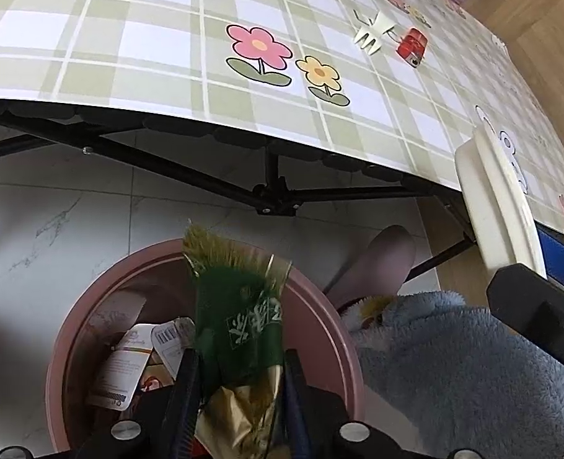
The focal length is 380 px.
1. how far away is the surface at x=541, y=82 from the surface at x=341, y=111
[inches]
32.7 inches.
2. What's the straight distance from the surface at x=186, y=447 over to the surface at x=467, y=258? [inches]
38.9 inches.
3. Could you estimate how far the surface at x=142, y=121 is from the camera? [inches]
5.9 inches.
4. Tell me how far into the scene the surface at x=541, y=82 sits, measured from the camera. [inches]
28.0 inches.
